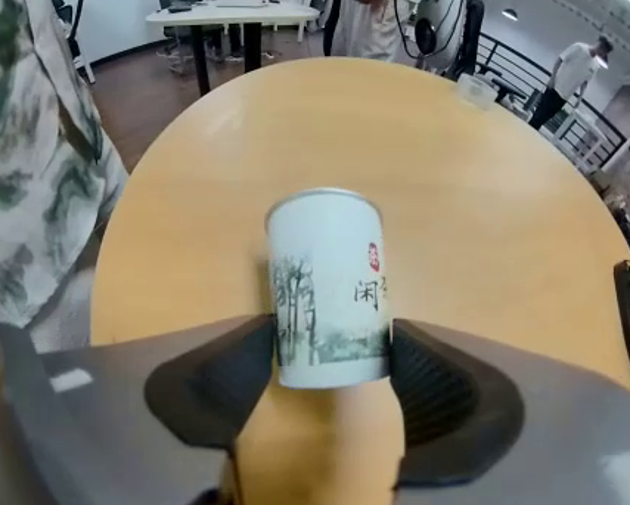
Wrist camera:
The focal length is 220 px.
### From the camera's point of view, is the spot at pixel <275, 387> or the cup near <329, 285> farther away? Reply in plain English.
Of the cup near <329, 285> and the spot at pixel <275, 387>, the one farther from the camera is the spot at pixel <275, 387>.

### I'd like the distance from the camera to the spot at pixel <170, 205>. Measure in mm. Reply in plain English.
The camera sees the spot at pixel <170, 205> at a depth of 177 millimeters.

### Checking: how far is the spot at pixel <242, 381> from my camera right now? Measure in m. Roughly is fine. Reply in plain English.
The camera is separated from the spot at pixel <242, 381> by 0.08 meters.

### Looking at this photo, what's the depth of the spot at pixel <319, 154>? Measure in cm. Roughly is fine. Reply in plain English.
The spot at pixel <319, 154> sits 23 centimeters from the camera.

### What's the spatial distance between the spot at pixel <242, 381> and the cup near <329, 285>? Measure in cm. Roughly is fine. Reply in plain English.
The vector from the spot at pixel <242, 381> to the cup near <329, 285> has a length of 5 centimeters.

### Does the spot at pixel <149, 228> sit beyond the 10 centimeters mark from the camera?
Yep.

